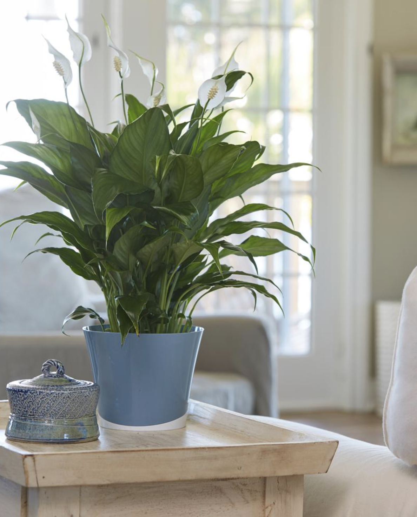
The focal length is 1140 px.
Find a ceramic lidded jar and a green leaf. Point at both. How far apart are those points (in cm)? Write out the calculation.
Ceramic lidded jar: at (52, 408), depth ≈ 178.5 cm
Green leaf: at (257, 223), depth ≈ 194.9 cm
Difference in the image plane ≈ 43.9 cm
Depth difference = 194.9 - 178.5 = 16.4 cm
Straight-line distance = sqrt(difference in the image plane^2 + depth difference^2) = sqrt(43.9^2 + 16.4^2) = 46.9 cm
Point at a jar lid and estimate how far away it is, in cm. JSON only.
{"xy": [51, 378], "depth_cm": 181.9}
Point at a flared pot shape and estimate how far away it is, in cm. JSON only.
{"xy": [143, 378], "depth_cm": 191.1}
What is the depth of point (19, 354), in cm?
288.4
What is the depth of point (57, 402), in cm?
178.4
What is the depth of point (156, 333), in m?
1.956
